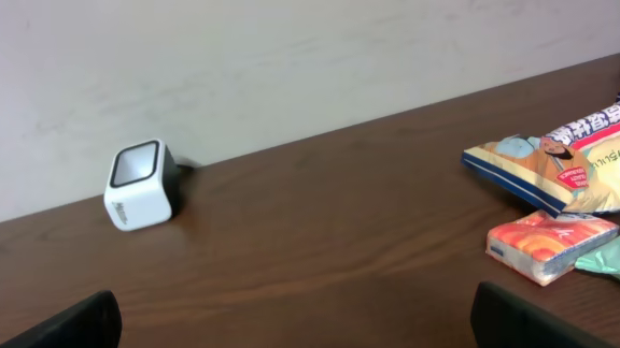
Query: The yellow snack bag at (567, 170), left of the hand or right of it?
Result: right
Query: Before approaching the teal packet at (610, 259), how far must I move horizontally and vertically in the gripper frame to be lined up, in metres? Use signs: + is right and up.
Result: (0.233, -0.078)
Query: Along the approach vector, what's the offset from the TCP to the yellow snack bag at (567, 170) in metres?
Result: 0.188
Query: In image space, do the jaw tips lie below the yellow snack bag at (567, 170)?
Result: yes
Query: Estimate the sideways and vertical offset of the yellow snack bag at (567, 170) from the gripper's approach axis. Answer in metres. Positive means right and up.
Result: (0.221, -0.027)
